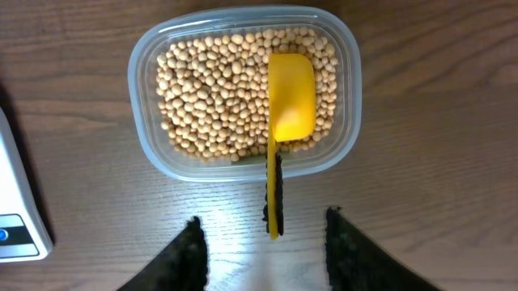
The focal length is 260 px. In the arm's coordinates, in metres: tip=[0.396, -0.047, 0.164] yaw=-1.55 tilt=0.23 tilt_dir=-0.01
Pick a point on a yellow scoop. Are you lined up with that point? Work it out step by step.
Yellow scoop: at (290, 69)
Spot straight below the gripper: (255, 160)
Error right in the image ≈ 0.023 m
Error up in the image ≈ 0.068 m
Image right, in the arm's axes = (cos(yaw), sin(yaw)) = (cos(-1.55), sin(-1.55)) = (0.021, -1.000)
Image up, in the arm's axes = (-sin(yaw), cos(yaw)) = (1.000, 0.021)
Move = error right × image right + error up × image up = 0.023 × (0.021, -1.000) + 0.068 × (1.000, 0.021) = (0.068, -0.022) m
Target = tip + move = (0.396, -0.047) + (0.068, -0.022) = (0.464, -0.069) m
Distance to move = √(0.068² + (-0.022)²) = 0.071 m
Lined up (within 0.02 m)? 0.071 ≥ 0.02, so no
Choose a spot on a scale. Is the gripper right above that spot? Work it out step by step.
Scale: at (26, 242)
Spot straight below the gripper: (255, 160)
Error right in the image ≈ -0.243 m
Error up in the image ≈ -0.107 m
Image right, in the arm's axes = (cos(yaw), sin(yaw)) = (cos(-1.55), sin(-1.55)) = (0.021, -1.000)
Image up, in the arm's axes = (-sin(yaw), cos(yaw)) = (1.000, 0.021)
Move = error right × image right + error up × image up = -0.243 × (0.021, -1.000) + (-0.107) × (1.000, 0.021) = (-0.112, 0.241) m
Target = tip + move = (0.396, -0.047) + (-0.112, 0.241) = (0.284, 0.194) m
Distance to move = √((-0.112)² + 0.241²) = 0.266 m
Lined up (within 0.02 m)? 0.266 ≥ 0.02, so no
